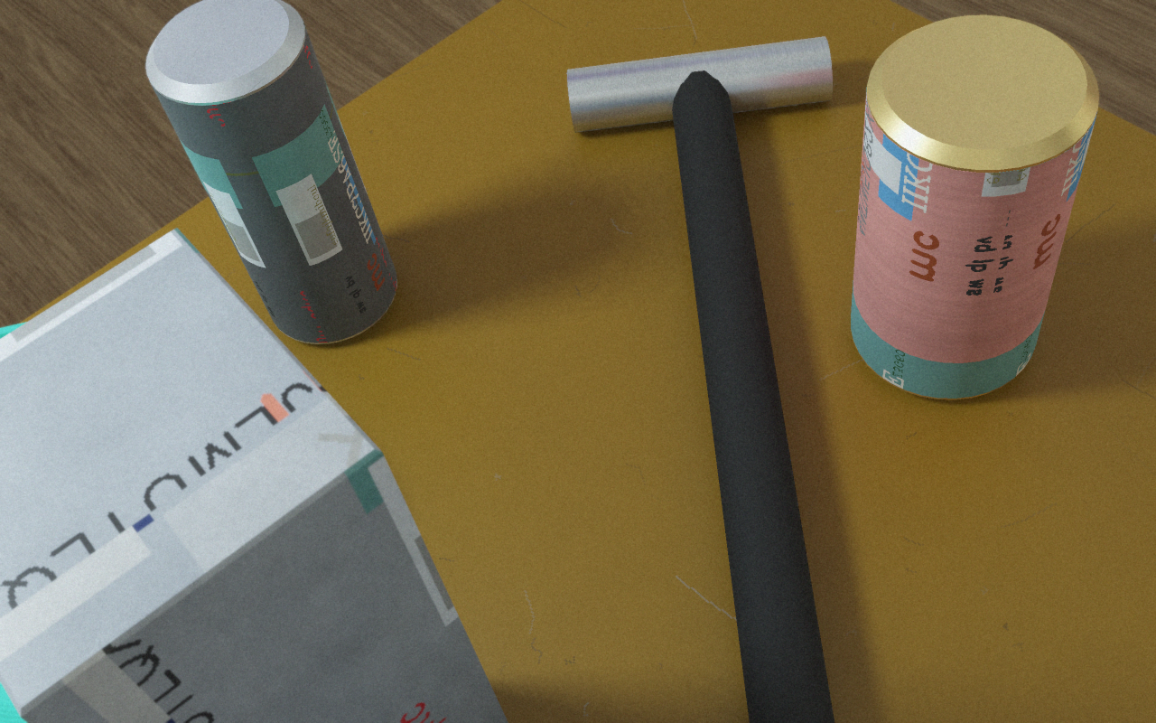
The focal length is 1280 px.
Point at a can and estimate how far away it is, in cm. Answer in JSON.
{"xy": [965, 200], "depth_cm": 37.1}
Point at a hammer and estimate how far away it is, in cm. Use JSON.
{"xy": [736, 339], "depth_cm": 45.2}
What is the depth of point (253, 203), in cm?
43.9
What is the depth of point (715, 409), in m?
0.443
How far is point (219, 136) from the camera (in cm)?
41.4
